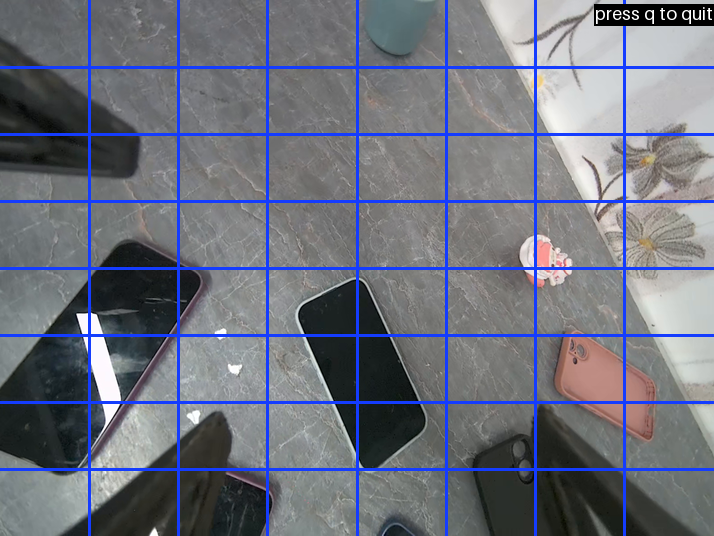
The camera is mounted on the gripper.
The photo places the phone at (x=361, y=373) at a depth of eleven inches.
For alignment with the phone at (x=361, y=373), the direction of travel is left.
